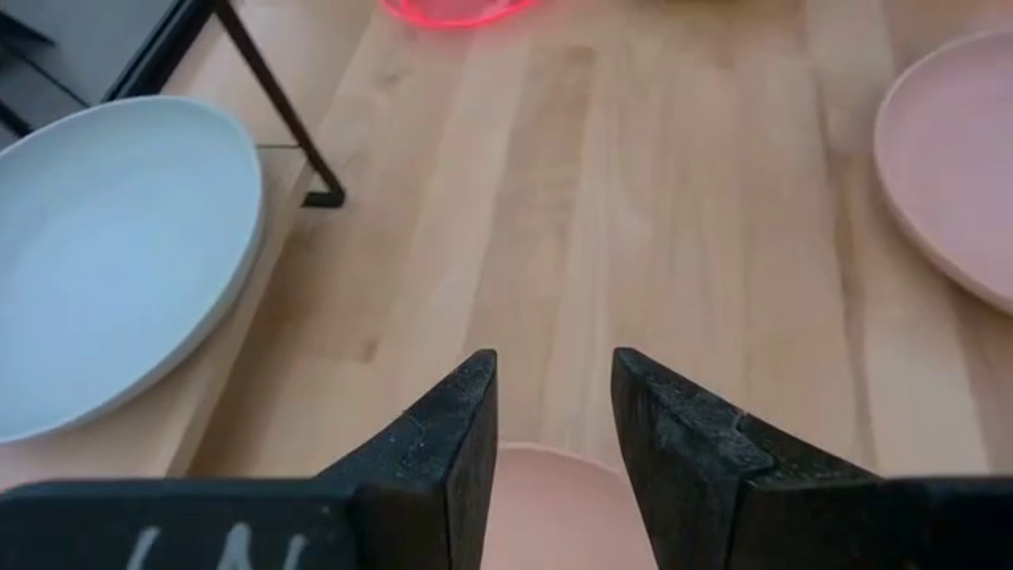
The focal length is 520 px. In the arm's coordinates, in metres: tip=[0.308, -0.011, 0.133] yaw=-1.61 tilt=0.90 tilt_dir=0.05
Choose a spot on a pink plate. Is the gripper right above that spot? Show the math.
Pink plate: pixel (944, 124)
Where the gripper would land: (568, 485)
Error right in the image ≈ 0.218 m
Error up in the image ≈ 0.182 m
Image right, in the arm's axes = (cos(yaw), sin(yaw)) = (cos(-1.61), sin(-1.61)) = (-0.039, -0.999)
Image up, in the arm's axes = (-sin(yaw), cos(yaw)) = (0.999, -0.039)
Move = error right * image right + error up * image up = 0.218 * (-0.039, -0.999) + 0.182 * (0.999, -0.039) = (0.173, -0.225) m
Goal = tip + move = (0.308, -0.011) + (0.173, -0.225) = (0.481, -0.236) m
Length of the move = sqrt(0.173^2 + (-0.225)^2) = 0.284 m
Lined up (within 0.02 m)? 0.284 >= 0.02, so no
